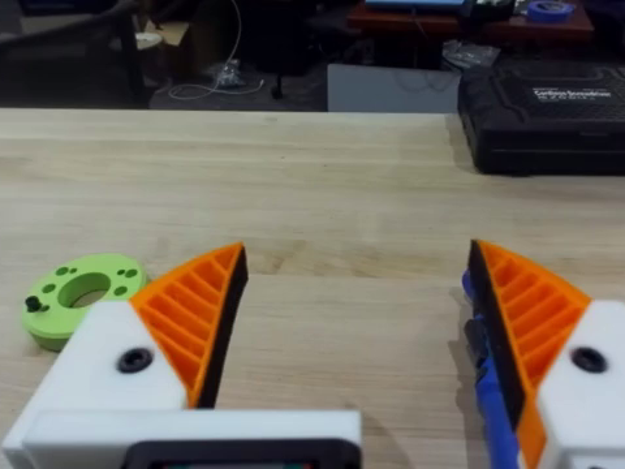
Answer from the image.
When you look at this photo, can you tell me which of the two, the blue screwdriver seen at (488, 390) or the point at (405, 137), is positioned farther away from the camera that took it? point at (405, 137)
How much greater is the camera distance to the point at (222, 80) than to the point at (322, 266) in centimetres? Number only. 265.3
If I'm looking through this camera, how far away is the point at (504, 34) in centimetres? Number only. 127.3
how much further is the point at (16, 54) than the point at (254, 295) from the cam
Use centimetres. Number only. 66.8
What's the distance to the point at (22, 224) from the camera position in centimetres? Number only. 49.0
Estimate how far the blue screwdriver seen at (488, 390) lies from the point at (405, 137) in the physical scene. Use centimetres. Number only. 37.5
